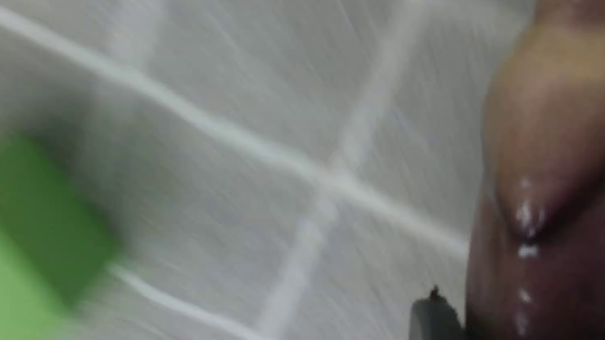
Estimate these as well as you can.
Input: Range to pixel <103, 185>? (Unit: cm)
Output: 17.1 cm
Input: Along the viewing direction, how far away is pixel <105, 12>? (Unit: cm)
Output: 16.0 cm
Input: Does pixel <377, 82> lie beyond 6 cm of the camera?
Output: yep
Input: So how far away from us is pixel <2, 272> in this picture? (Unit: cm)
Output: 14.0 cm
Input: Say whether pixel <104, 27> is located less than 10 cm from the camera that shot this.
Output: nope
